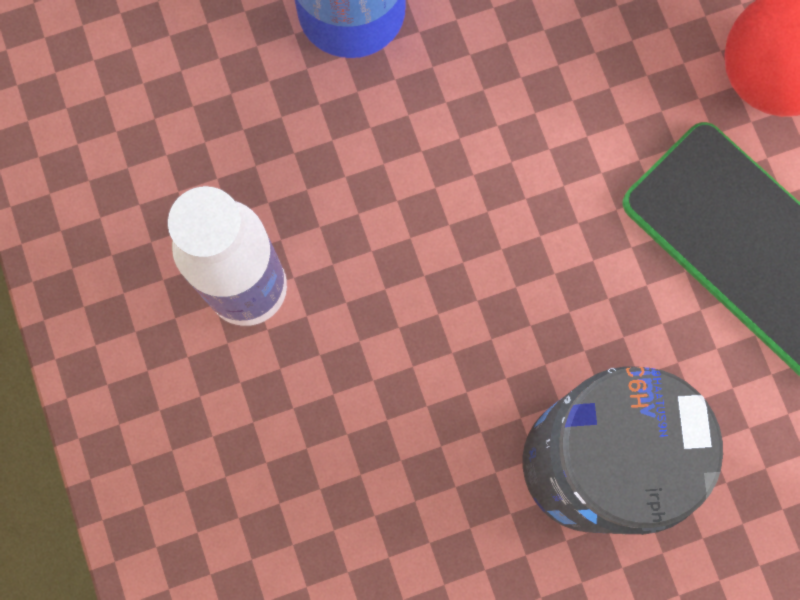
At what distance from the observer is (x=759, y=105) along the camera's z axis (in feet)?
1.909

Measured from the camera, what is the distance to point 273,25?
2.036 feet

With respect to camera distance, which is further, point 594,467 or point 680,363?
point 680,363

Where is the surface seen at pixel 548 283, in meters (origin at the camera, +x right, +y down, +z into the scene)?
(0.078, -0.009, 0.592)

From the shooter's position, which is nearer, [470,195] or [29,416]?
[470,195]

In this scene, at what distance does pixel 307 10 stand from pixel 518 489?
0.878 feet

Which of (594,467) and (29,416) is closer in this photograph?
(594,467)

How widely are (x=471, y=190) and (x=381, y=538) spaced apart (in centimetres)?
18.8

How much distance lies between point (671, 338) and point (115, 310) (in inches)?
11.46

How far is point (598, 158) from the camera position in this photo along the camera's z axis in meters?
0.605

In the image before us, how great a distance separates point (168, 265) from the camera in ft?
1.949

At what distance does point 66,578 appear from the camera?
3.915 ft

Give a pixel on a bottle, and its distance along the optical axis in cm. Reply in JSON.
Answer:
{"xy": [226, 256], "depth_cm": 47.2}

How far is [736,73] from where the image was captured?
578 mm

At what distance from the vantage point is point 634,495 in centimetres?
43.8

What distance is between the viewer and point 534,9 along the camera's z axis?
0.622 meters

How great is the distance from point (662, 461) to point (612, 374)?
3.9 centimetres

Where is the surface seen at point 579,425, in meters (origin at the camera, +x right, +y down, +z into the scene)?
(0.071, 0.050, 0.444)
